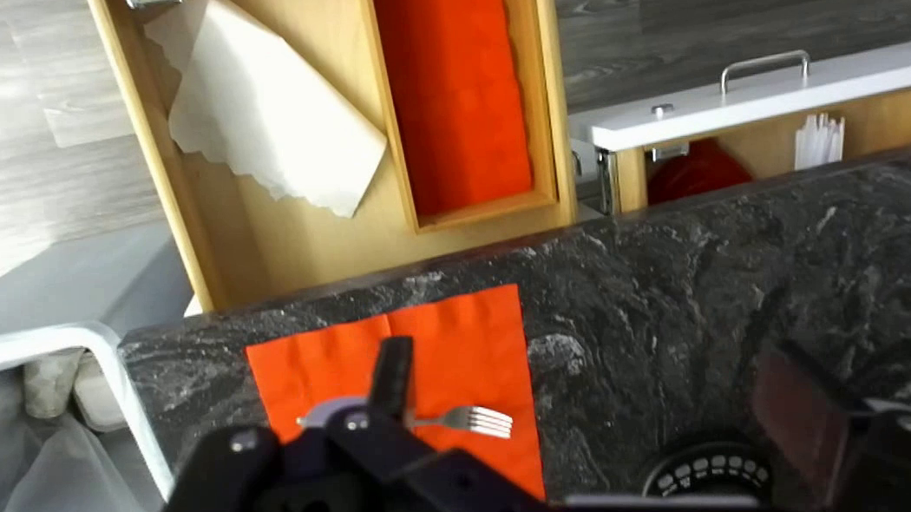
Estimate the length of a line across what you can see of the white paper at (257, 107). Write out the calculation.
Actual span ~ 13.0 cm
Edge pixels: (219, 162), (297, 53)
Apparent span = sqrt((297 - 219)**2 + (162 - 53)**2) = 134 px
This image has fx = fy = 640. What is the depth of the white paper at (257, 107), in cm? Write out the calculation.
Distance from the camera = focal length * actual span / apparent span = 640 * 13.0 / 134 = 62.1 cm
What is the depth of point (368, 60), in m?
0.619
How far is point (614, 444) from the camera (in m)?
0.672
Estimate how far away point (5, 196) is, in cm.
124.7
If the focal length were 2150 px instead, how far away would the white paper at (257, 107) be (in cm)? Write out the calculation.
Distance from the camera = focal length * actual span / apparent span = 2150 * 13.0 / 134 = 208.6 cm
